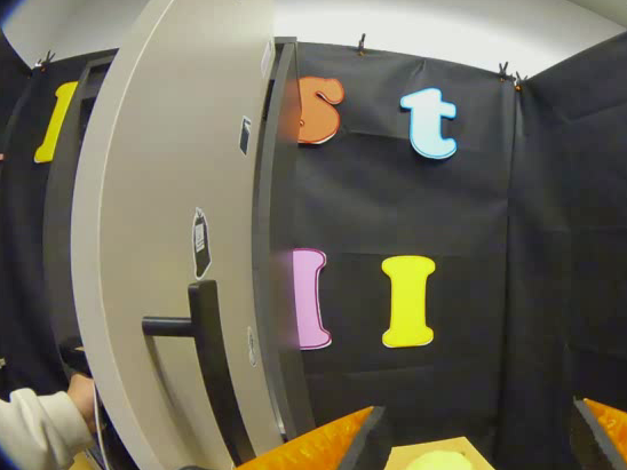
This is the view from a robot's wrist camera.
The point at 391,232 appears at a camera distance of 39.5 inches.
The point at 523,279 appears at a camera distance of 36.1 inches.
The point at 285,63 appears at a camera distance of 18.3 inches.
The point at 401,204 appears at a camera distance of 39.7 inches.
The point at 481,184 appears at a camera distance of 40.1 inches.
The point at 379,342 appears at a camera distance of 38.9 inches.
